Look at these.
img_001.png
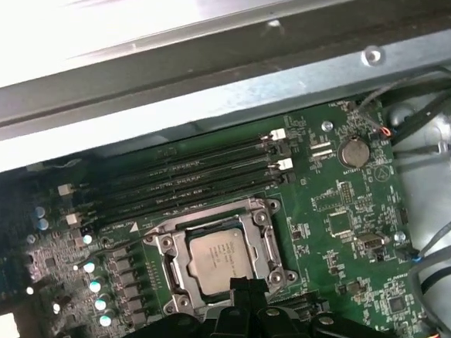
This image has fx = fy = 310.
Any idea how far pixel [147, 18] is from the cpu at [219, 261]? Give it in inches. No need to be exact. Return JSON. {"answer_in": 8}
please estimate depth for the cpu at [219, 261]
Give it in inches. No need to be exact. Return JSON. {"answer_in": 9}
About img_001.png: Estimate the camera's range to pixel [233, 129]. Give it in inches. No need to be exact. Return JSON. {"answer_in": 9}
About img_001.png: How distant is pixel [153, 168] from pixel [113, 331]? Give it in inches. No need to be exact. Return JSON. {"answer_in": 5}
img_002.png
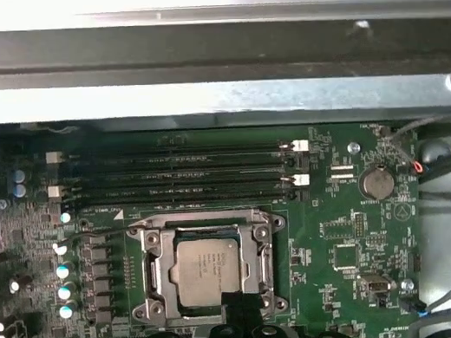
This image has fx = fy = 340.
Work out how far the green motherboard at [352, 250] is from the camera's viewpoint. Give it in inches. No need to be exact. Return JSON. {"answer_in": 9}
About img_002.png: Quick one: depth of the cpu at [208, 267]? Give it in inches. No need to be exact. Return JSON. {"answer_in": 9}
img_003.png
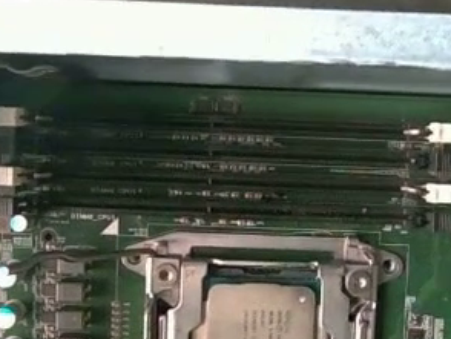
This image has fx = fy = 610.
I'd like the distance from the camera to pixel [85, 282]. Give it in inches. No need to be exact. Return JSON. {"answer_in": 9}
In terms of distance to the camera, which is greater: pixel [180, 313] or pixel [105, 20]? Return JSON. {"answer": "pixel [180, 313]"}
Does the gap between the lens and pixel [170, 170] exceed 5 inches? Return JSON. {"answer": true}
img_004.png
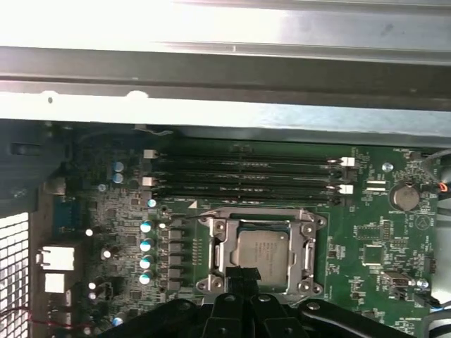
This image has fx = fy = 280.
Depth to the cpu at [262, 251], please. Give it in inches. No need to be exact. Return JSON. {"answer_in": 9}
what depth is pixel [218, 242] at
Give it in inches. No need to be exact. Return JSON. {"answer_in": 9}
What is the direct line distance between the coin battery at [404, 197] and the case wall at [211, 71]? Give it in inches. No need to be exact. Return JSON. {"answer_in": 8}
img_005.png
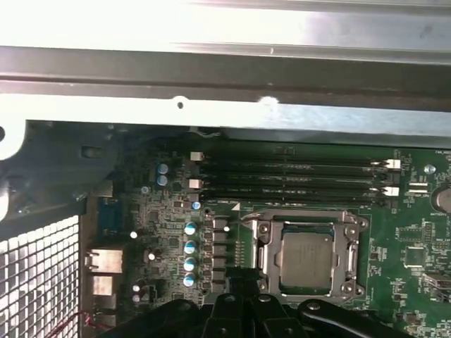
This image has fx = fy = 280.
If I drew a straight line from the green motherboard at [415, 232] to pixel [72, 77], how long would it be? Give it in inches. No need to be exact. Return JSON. {"answer_in": 10}
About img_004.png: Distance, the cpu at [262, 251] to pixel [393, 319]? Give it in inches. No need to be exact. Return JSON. {"answer_in": 5}
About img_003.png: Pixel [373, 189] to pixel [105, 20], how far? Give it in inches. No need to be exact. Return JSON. {"answer_in": 6}
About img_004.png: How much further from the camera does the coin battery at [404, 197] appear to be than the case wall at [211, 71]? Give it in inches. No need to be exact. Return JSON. {"answer_in": 6}
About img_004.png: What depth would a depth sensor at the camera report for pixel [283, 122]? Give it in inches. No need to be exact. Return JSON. {"answer_in": 3}
